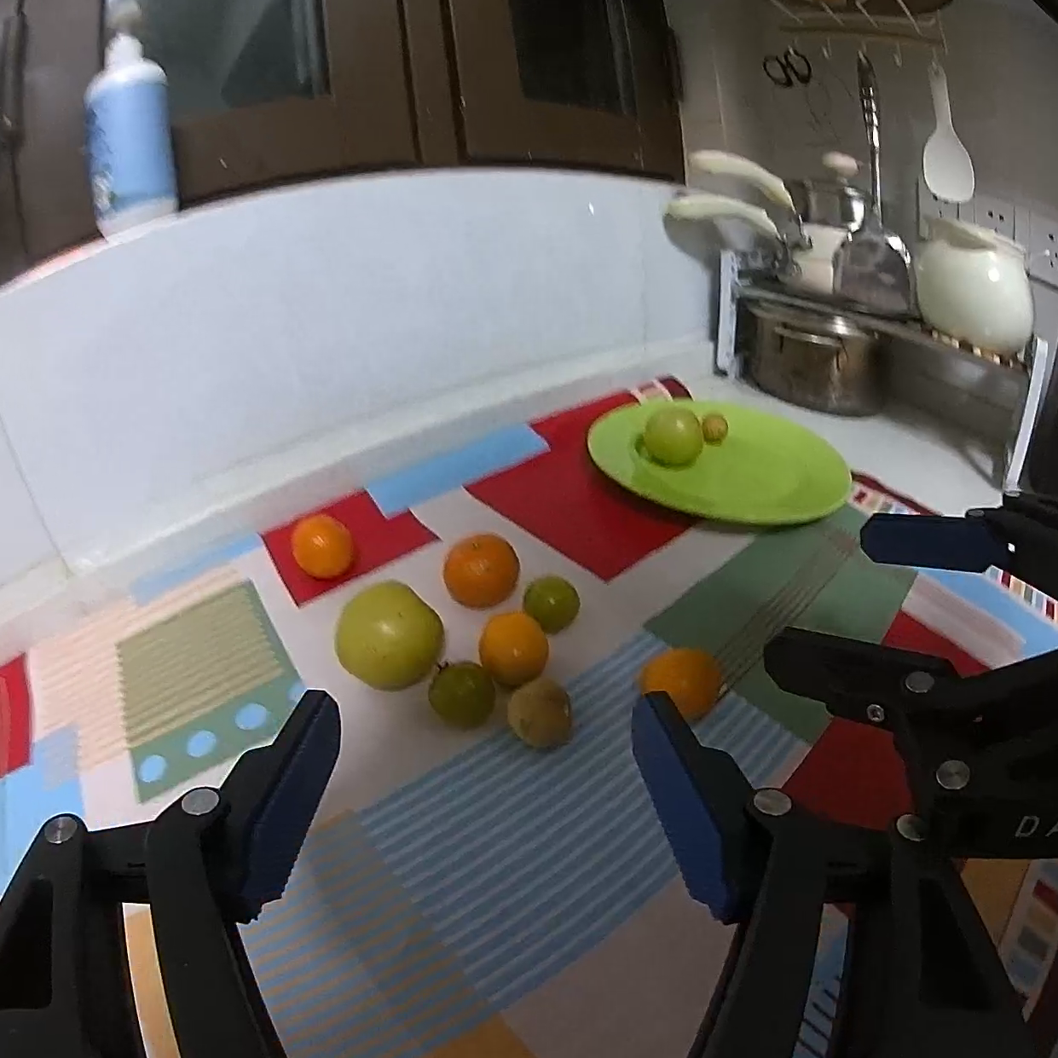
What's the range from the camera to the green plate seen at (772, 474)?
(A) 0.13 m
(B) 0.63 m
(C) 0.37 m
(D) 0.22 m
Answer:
(C)
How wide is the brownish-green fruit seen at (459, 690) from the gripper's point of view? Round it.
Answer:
0.03 m
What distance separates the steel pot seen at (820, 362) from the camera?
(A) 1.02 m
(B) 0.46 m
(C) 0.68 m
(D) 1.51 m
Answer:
(B)
